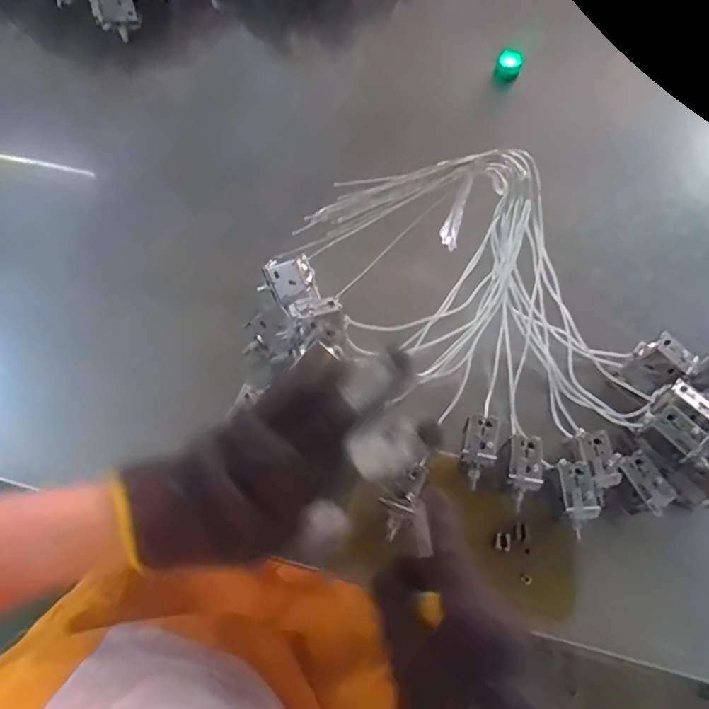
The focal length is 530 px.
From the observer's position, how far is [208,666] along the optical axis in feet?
1.377

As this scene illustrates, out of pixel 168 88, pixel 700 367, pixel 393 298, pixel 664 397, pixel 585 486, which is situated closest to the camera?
pixel 585 486

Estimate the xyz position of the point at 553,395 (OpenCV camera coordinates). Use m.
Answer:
(0.177, 0.036, 0.470)

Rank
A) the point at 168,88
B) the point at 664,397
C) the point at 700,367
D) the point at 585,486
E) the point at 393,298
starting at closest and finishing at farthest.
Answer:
1. the point at 585,486
2. the point at 664,397
3. the point at 700,367
4. the point at 393,298
5. the point at 168,88

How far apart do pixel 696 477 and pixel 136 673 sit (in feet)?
1.431

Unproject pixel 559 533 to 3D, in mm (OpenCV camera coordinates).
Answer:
(156, 136, 405)

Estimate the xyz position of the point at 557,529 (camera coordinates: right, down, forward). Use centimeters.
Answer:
(15.5, 13.4, 40.6)

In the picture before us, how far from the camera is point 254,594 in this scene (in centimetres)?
57.5

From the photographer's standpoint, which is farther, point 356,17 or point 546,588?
point 356,17

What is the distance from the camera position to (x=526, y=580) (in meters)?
0.401

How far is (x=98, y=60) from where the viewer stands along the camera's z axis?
0.715 meters

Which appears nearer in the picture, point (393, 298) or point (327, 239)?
point (327, 239)

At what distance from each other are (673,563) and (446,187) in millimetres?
483

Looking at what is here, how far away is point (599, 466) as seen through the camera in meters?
0.386

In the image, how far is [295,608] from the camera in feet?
1.925

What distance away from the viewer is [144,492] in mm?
298

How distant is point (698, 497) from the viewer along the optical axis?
0.410 meters

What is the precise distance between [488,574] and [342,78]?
2.091ft

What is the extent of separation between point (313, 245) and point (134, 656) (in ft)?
1.174

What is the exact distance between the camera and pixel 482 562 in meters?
0.410

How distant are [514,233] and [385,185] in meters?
0.120

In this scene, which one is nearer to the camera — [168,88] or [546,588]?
[546,588]

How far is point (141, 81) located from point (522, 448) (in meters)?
0.659
